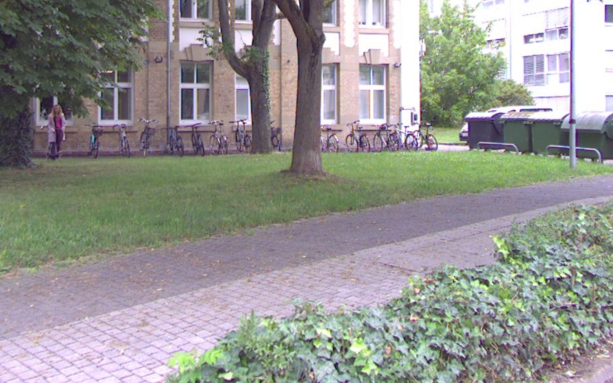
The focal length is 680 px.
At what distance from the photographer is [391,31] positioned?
87.8 feet

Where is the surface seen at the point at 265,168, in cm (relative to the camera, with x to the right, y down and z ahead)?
(-88, -45, 1426)

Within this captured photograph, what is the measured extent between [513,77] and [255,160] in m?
38.1

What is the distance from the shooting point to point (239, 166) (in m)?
14.7

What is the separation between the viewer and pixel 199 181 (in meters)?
11.7

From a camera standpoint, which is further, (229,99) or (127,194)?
(229,99)

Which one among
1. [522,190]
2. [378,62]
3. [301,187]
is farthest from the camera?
[378,62]

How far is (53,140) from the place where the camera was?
1921 centimetres

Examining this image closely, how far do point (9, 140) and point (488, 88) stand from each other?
33.6m

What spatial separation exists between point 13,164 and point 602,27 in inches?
1758

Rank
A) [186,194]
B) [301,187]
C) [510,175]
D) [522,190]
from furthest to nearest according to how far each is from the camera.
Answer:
[510,175], [522,190], [301,187], [186,194]

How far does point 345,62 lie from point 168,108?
281 inches

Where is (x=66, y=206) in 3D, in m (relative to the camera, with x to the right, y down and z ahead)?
(-3.26, 0.22, 9.02)

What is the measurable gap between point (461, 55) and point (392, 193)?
3256 cm

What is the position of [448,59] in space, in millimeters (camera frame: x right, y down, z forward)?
(8422, -7633, 41820)

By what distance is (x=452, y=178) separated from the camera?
44.5 feet

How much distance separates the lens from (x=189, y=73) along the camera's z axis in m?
27.7

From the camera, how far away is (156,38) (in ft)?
76.1

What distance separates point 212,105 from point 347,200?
15532mm

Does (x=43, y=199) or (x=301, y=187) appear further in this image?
(x=301, y=187)

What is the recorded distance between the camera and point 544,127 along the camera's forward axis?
2108 centimetres

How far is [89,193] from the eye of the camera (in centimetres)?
1025

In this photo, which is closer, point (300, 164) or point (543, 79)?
point (300, 164)
